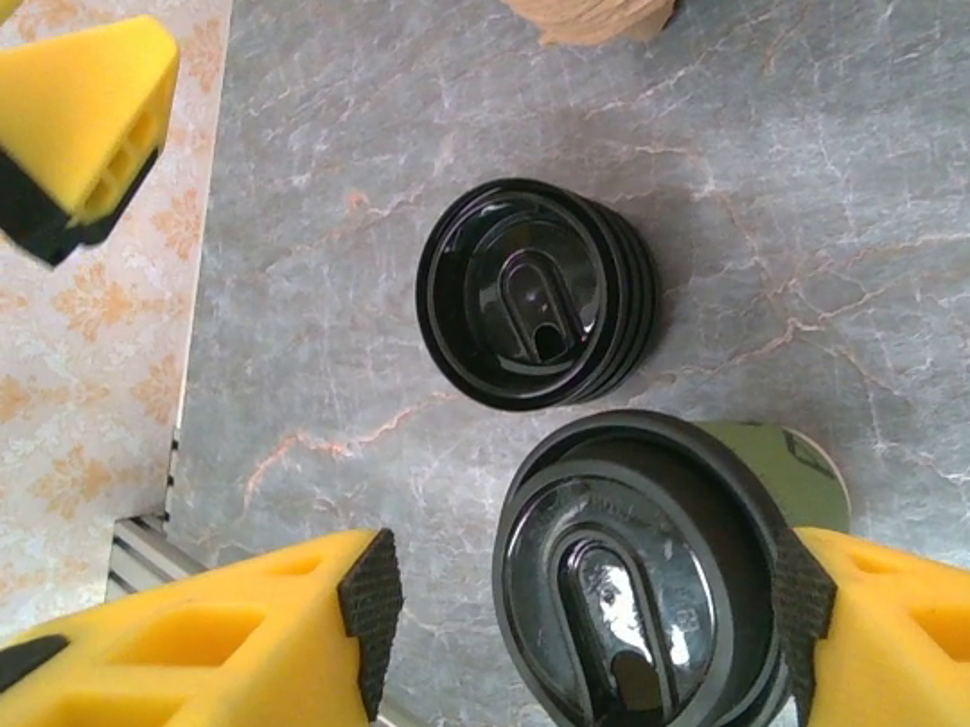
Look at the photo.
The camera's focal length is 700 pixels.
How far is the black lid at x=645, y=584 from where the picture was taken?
16.5 centimeters.
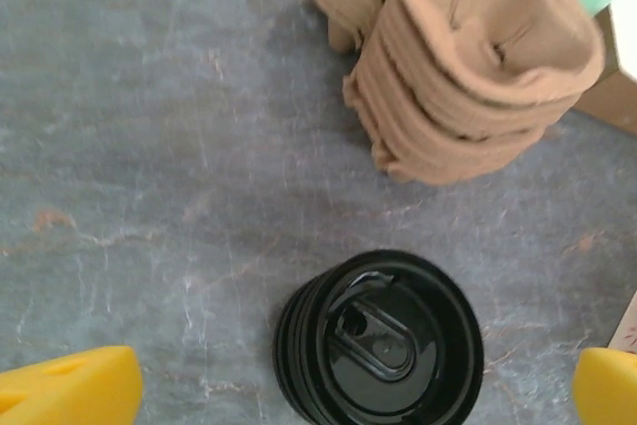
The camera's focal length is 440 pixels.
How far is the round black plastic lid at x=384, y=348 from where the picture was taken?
21.8 centimeters.
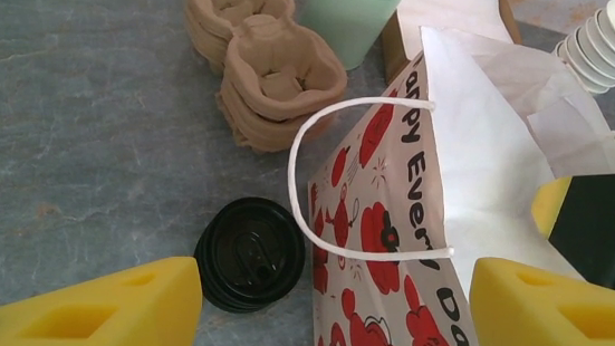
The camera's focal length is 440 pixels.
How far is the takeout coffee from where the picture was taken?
38.5 centimeters.
